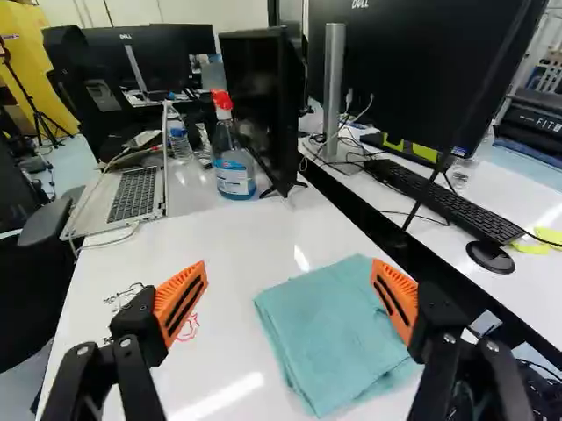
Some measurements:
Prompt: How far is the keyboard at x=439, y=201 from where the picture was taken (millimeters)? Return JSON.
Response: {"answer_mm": 550}

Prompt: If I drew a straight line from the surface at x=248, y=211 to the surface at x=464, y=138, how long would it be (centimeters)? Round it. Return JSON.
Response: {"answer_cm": 54}

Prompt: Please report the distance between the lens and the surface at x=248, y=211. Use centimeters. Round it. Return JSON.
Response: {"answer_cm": 56}

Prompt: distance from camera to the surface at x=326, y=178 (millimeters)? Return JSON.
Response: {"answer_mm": 710}

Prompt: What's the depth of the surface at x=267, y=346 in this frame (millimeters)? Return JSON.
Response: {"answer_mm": 314}

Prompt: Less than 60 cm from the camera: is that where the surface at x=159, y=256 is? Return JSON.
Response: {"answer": true}

